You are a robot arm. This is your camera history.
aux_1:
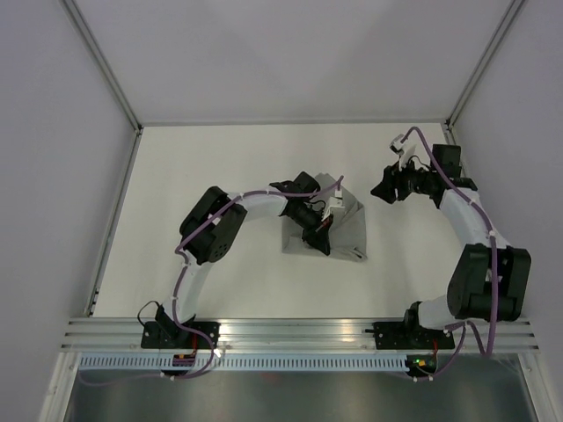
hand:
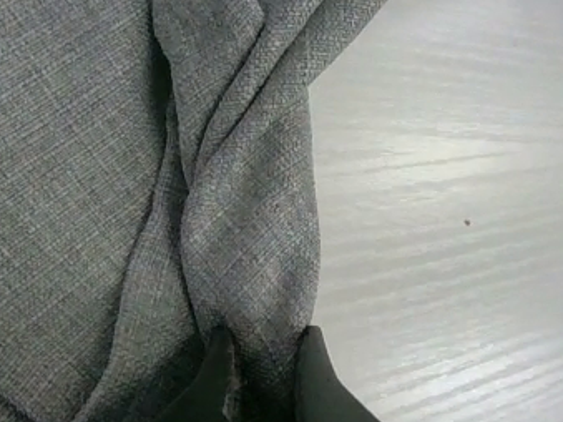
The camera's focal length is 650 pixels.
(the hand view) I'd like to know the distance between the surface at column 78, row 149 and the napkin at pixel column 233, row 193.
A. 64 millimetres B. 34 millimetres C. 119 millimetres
B.

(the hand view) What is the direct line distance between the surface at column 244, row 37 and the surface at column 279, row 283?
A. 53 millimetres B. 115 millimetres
A.

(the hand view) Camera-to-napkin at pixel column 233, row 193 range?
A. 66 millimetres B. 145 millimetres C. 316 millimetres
B.

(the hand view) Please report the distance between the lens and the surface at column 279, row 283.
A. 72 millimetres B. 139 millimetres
B.

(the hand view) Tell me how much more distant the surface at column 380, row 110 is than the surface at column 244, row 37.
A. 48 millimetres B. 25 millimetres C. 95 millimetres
A.

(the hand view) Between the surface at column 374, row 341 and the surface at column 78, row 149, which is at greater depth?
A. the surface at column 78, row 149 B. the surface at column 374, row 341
B.

